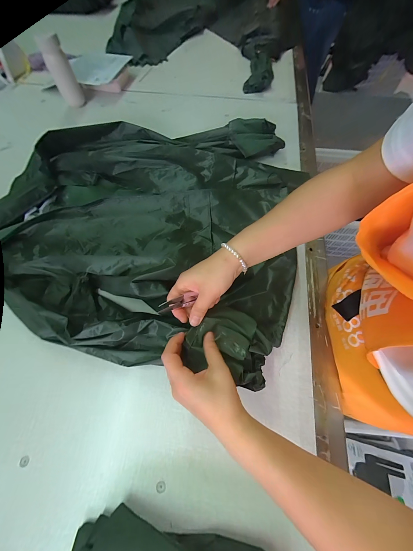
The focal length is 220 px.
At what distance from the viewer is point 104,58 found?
32.79 inches

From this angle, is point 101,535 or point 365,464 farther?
point 365,464

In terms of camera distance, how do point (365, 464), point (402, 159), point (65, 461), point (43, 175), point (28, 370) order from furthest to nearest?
point (365, 464) → point (43, 175) → point (28, 370) → point (65, 461) → point (402, 159)

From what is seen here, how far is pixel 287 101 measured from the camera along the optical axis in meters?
0.780

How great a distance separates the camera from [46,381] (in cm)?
38.3

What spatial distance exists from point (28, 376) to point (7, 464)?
12.4 centimetres

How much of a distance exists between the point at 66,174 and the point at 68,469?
65.5cm

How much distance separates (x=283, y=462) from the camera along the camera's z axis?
0.212 m

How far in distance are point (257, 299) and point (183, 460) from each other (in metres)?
0.284

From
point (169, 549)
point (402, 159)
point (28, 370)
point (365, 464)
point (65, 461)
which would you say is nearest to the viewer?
point (402, 159)

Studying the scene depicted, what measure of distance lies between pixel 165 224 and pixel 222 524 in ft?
1.742

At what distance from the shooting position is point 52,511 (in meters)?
0.315

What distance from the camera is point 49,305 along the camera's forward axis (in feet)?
1.360

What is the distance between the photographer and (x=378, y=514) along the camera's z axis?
19.5 centimetres

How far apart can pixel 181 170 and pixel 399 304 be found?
518mm

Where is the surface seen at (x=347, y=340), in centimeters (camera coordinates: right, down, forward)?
(22.4, 10.4, 34.2)

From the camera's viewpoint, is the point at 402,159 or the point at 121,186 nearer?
the point at 402,159

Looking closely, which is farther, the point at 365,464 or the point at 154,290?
the point at 365,464

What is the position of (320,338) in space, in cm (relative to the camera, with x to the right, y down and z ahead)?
(22.1, 12.2, 41.6)

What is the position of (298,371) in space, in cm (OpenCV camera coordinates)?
(16.9, 17.5, 39.3)

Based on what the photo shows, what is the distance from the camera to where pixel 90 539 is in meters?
0.288

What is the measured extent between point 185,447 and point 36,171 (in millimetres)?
691

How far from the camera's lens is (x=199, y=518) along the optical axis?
0.310 metres
